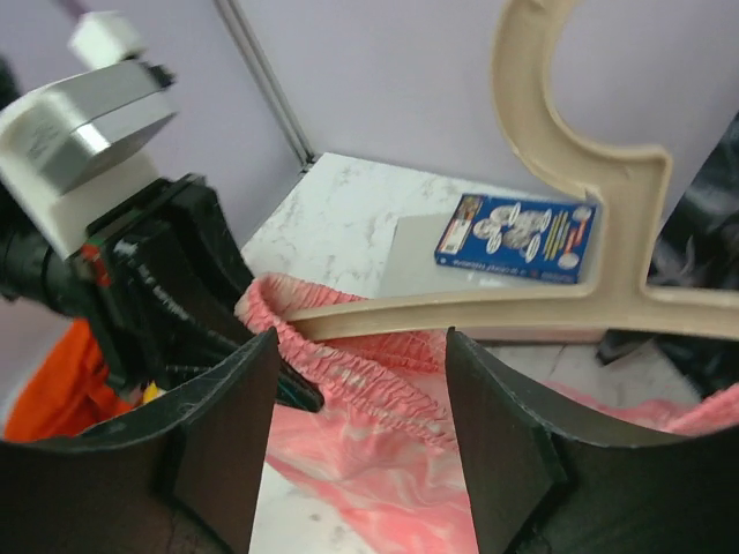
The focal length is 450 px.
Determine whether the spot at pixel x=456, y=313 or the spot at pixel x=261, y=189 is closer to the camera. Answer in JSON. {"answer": "spot at pixel x=456, y=313"}
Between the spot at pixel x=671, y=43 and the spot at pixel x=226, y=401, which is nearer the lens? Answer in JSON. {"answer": "spot at pixel x=226, y=401"}
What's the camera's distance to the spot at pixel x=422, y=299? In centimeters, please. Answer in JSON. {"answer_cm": 17.7}
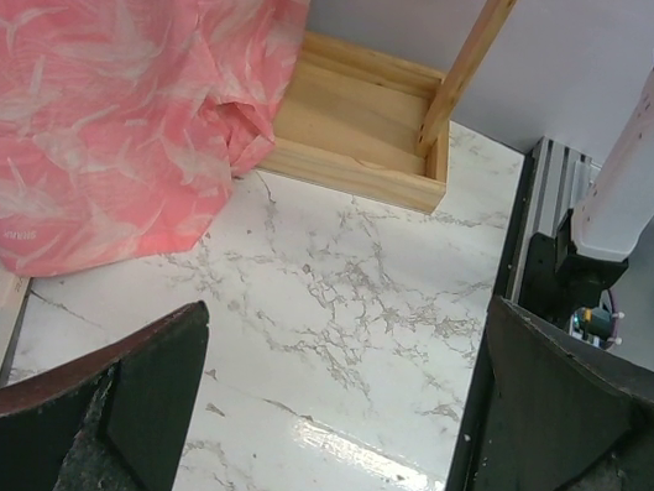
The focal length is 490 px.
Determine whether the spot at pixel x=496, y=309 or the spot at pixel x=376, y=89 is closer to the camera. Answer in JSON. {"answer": "spot at pixel x=496, y=309"}
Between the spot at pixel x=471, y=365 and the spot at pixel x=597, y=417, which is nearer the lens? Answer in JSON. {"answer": "spot at pixel x=597, y=417"}
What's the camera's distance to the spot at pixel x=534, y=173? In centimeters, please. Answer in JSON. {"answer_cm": 74.1}
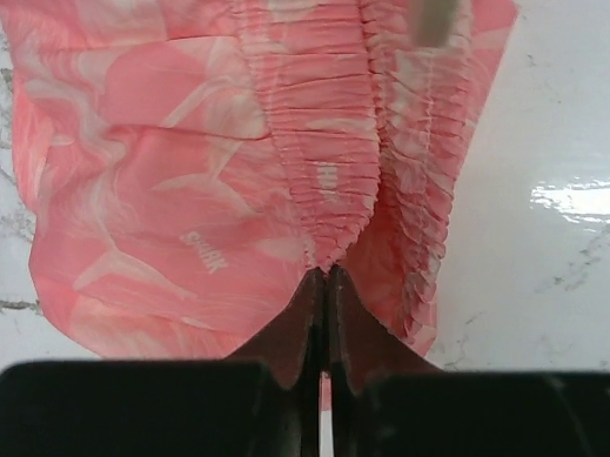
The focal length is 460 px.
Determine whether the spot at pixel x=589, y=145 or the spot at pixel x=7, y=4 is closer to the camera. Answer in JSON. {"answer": "spot at pixel x=589, y=145"}
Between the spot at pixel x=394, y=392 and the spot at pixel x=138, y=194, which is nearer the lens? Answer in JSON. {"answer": "spot at pixel x=394, y=392"}
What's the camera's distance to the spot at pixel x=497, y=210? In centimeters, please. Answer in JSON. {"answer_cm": 17.0}
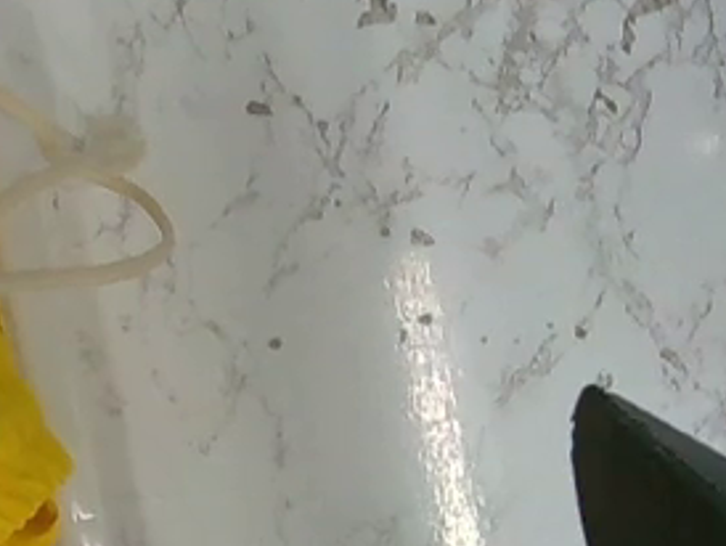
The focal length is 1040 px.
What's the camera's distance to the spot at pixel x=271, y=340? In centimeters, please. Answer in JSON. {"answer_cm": 41.7}
